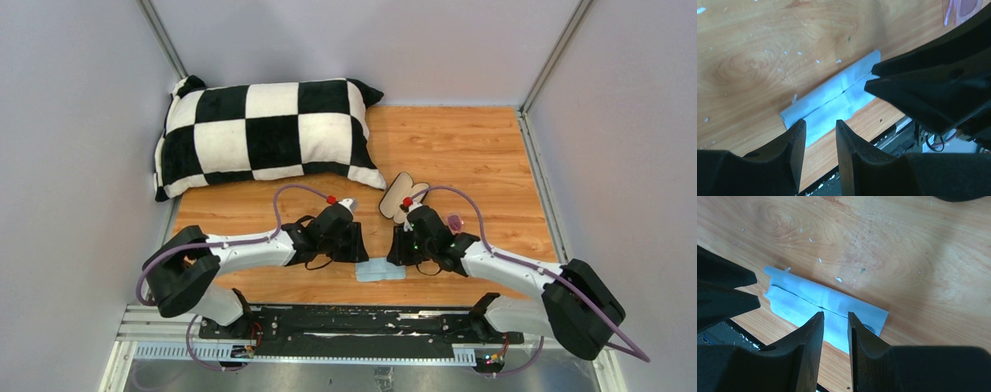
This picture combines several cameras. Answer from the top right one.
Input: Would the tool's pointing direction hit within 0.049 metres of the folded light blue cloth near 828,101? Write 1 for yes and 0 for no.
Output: 1
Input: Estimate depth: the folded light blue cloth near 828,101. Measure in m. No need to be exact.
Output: 0.19 metres
